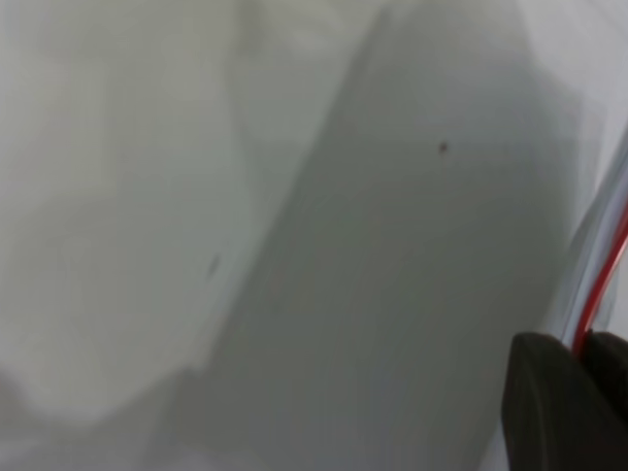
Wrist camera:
Would you say point (165, 390) or point (385, 422) is farther from the camera?
A. point (385, 422)
B. point (165, 390)
A.
Report the depth value at point (418, 219).
A. 29.2 cm
B. 62.7 cm
A.
Where along the depth axis is point (256, 224), counting from the camera?
A. 34.3 cm
B. 17.3 cm
C. 48.3 cm
D. 24.4 cm
D.
Say whether point (100, 409) is located less than 14 cm from the camera that shot this.
A. Yes
B. No
B.
How distant is point (256, 224) from point (572, 96)?
A. 11.5 cm
B. 98.2 cm
C. 23.5 cm
D. 48.1 cm
C.
